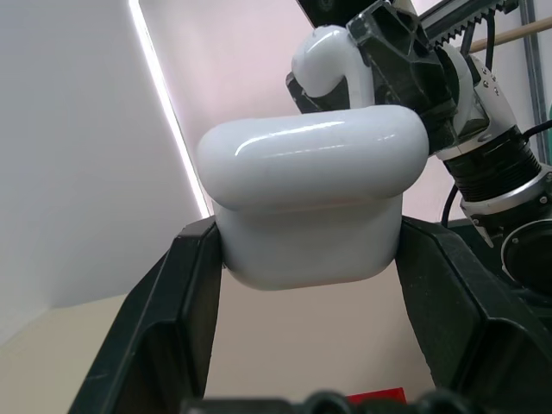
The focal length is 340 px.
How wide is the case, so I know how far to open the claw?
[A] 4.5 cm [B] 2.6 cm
A
